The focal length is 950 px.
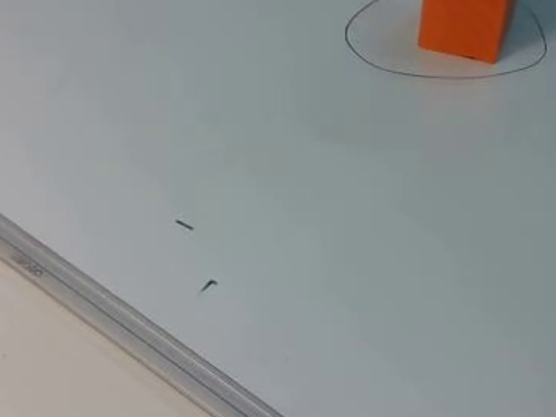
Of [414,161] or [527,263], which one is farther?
[414,161]

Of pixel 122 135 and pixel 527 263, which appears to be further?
pixel 122 135

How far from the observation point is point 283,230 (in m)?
0.51

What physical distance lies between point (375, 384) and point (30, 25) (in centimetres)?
35.4

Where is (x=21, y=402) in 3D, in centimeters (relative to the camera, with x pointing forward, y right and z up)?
(46.0, -11.9, -9.0)

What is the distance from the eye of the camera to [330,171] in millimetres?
537

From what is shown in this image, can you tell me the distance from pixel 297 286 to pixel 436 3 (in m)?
0.20

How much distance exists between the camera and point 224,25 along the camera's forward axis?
63.2 cm

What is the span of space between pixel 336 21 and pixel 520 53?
122mm

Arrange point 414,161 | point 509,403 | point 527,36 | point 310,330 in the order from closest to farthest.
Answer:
point 509,403
point 310,330
point 414,161
point 527,36

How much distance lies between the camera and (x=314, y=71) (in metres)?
0.59

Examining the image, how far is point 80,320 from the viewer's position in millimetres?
486

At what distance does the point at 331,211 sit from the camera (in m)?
0.52

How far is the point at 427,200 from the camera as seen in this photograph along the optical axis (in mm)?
516

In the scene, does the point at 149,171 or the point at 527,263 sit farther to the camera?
the point at 149,171

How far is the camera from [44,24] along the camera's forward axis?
0.65 metres

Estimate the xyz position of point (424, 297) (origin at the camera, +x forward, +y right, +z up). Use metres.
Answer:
(0.473, 0.073, -0.045)

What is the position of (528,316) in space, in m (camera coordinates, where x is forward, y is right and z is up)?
(0.461, 0.122, -0.053)

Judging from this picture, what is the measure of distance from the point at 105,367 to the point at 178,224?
0.09m

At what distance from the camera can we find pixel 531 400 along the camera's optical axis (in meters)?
0.43

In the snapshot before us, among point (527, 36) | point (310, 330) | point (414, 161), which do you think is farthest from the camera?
point (527, 36)

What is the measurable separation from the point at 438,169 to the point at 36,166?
0.746ft

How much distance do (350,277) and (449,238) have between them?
0.06m
